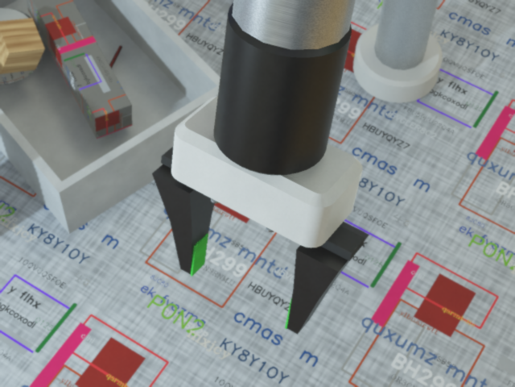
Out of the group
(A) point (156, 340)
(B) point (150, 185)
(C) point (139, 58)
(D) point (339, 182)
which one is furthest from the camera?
(C) point (139, 58)

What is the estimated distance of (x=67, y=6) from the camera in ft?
3.559

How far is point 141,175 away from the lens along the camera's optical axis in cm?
101.6

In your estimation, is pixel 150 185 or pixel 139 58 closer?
pixel 150 185

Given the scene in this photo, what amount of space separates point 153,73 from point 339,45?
67.3 cm

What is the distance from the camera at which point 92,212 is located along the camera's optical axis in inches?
39.53

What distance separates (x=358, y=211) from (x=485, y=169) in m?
0.144

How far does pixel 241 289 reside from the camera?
97.5 cm

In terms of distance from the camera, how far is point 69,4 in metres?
1.086

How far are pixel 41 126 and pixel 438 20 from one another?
46.0 centimetres

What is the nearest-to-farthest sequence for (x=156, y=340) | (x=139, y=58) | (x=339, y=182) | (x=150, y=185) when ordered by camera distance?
1. (x=339, y=182)
2. (x=156, y=340)
3. (x=150, y=185)
4. (x=139, y=58)

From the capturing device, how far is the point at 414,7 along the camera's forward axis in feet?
3.282

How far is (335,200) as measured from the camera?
49.5 cm

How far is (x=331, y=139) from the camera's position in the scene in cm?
107.3

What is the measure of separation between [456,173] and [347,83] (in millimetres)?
158

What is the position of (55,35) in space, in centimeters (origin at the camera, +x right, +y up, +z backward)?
(-21.0, 16.4, -106.4)

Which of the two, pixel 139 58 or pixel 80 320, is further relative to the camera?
pixel 139 58

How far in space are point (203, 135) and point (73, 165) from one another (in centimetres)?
55.4

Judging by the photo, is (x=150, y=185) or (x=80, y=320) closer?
(x=80, y=320)

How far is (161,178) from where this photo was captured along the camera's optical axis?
1.800 ft

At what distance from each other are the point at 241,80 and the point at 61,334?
0.542 m

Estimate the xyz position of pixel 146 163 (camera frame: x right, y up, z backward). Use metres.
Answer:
(-0.110, 0.030, -1.006)

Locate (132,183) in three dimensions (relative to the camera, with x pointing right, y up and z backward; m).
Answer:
(-0.124, 0.010, -1.015)
